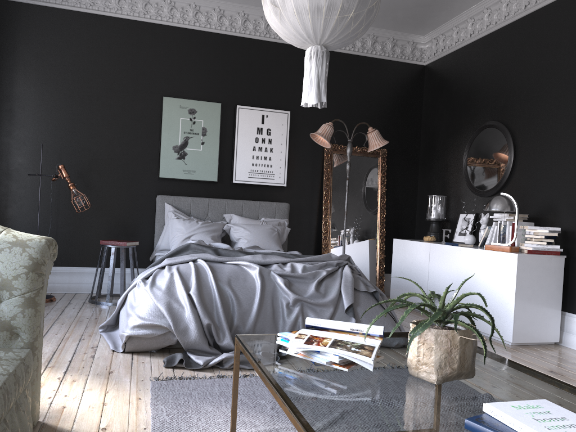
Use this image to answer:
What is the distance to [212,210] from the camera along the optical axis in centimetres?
660

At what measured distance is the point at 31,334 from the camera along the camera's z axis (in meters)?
2.42

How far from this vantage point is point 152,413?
8.92ft

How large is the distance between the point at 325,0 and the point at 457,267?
356cm

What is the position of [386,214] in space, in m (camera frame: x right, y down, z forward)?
(1.48, -0.17, 7.51)

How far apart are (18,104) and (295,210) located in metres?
3.75

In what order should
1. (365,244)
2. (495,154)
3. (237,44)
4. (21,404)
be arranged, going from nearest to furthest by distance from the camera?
(21,404), (495,154), (237,44), (365,244)

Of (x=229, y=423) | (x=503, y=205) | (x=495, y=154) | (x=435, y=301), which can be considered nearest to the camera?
(x=435, y=301)

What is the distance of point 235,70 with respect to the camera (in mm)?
6788

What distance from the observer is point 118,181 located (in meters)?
6.41

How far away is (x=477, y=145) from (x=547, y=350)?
2709 mm

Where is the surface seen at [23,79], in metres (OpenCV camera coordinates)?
(-3.22, -1.78, 6.06)

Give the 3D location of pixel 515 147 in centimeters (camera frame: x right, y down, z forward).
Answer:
(259, -90, 567)

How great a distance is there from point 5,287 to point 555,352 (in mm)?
4497

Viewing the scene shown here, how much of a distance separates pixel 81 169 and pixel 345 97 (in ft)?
12.3

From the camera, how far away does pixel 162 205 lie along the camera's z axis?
6.42 meters

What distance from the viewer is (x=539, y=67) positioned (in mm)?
5386

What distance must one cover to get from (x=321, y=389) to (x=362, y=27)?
94.8 inches

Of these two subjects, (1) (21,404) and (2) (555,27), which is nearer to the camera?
(1) (21,404)

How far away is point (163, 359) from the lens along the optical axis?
356cm

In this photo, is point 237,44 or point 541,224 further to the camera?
point 237,44

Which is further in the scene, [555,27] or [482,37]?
[482,37]

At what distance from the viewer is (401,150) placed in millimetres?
7546
